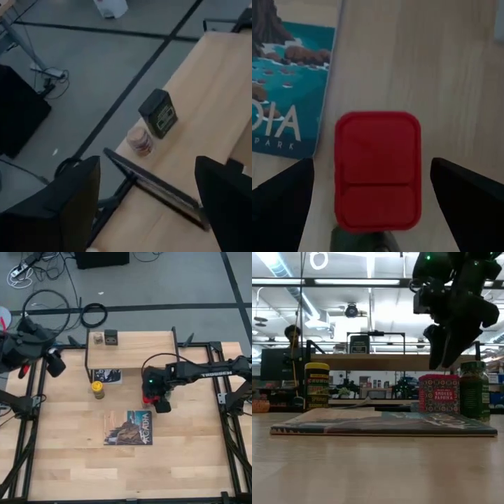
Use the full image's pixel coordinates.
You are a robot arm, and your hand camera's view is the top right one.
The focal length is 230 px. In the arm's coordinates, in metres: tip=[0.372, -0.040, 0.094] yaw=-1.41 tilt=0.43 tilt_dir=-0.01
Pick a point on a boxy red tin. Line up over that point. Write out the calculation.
Boxy red tin: pixel (378, 170)
Going straight down, the gripper lands at: (370, 163)
Gap right in the picture ≈ 0.003 m
Gap up in the picture ≈ -0.004 m
Picture right, in the arm's axes = (cos(yaw), sin(yaw)) = (cos(-1.41), sin(-1.41)) = (0.160, -0.987)
Picture up, in the arm's axes = (-sin(yaw), cos(yaw)) = (0.987, 0.160)
Move = gap right × picture right + gap up × picture up = 0.003 × (0.160, -0.987) + (-0.004) × (0.987, 0.160) = (-0.003, -0.004) m
Goal = tip + move = (0.372, -0.040) + (-0.003, -0.004) = (0.369, -0.044) m
Length of the move = √((-0.003)² + (-0.004)²) = 0.005 m
Already lined up (within 0.02 m)? 0.005 < 0.02, so yes
